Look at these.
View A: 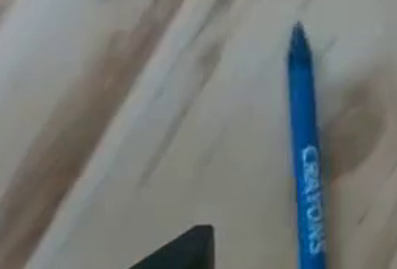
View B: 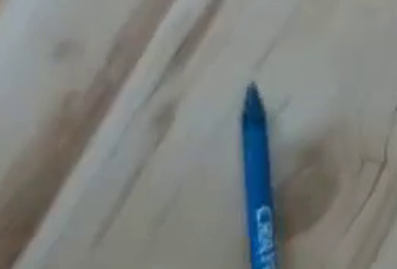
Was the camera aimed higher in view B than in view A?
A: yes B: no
A
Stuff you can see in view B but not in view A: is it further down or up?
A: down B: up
B
